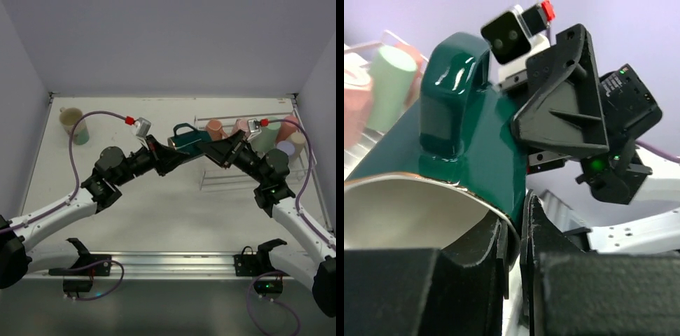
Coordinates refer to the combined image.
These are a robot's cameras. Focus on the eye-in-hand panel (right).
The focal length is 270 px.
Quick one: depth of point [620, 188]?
Approx. 0.313 metres.
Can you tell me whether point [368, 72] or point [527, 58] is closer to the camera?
Point [527, 58].
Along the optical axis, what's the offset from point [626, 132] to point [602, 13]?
Approx. 0.275 metres.
